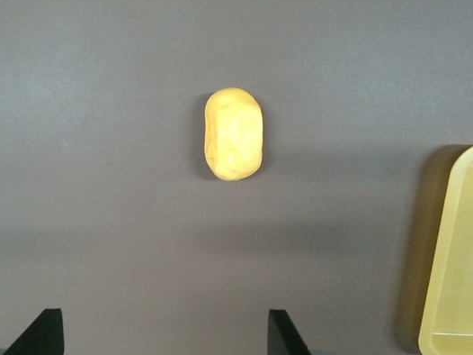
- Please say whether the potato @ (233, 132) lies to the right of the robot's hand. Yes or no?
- yes
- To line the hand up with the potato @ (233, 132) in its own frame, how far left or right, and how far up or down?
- It's 2.1 in right and 4.4 in up.
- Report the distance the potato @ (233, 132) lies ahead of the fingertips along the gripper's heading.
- Something like 7.0 in.
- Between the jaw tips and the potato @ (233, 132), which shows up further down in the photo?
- In the photo, the jaw tips appear further down.
